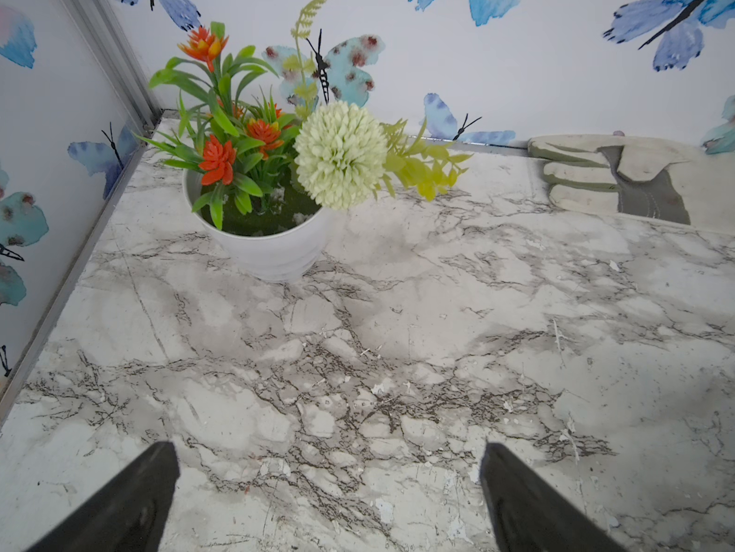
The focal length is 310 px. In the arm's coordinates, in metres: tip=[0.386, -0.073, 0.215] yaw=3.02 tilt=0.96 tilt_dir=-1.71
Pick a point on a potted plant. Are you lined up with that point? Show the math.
Potted plant: at (276, 169)
Where the gripper would land, going straight down: (319, 456)
Error right in the image ≈ -0.032 m
Error up in the image ≈ 0.173 m
Image right, in the arm's axes = (cos(yaw), sin(yaw)) = (cos(3.02), sin(3.02)) = (-0.993, 0.121)
Image up, in the arm's axes = (-sin(yaw), cos(yaw)) = (-0.121, -0.993)
Move = error right * image right + error up * image up = -0.032 * (-0.993, 0.121) + 0.173 * (-0.121, -0.993) = (0.011, -0.176) m
Target = tip + move = (0.386, -0.073) + (0.011, -0.176) = (0.397, -0.249) m
Distance to move = sqrt(0.011^2 + (-0.176)^2) = 0.176 m
Lined up (within 0.02 m)? 0.176 >= 0.02, so no
